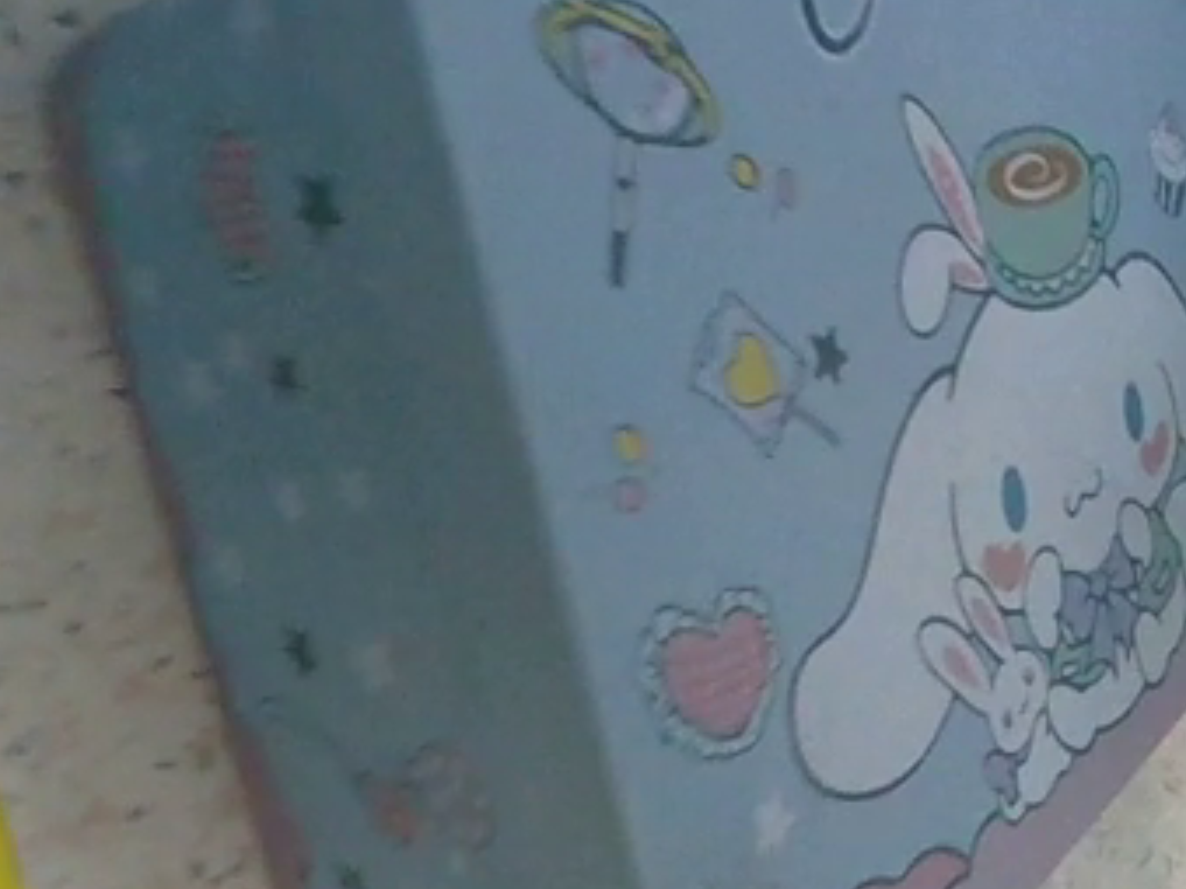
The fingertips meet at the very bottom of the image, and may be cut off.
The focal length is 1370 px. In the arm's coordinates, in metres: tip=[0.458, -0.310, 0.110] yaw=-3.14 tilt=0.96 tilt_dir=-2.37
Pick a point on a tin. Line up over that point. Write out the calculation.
Tin: pixel (704, 460)
Where the gripper would land: (54, 718)
Error right in the picture ≈ 0.027 m
Error up in the picture ≈ 0.029 m
Picture right, in the arm's axes = (cos(yaw), sin(yaw)) = (cos(-3.14), sin(-3.14)) = (-1.000, -0.002)
Picture up, in the arm's axes = (-sin(yaw), cos(yaw)) = (0.002, -1.000)
Move = error right · picture right + error up · picture up = 0.027 · (-1.000, -0.002) + 0.029 · (0.002, -1.000) = (-0.027, -0.029) m
Target = tip + move = (0.458, -0.310) + (-0.027, -0.029) = (0.431, -0.339) m
Distance to move = √((-0.027)² + (-0.029)²) = 0.040 m
Lined up already (within 0.02 m)? 0.040 ≥ 0.02, so no
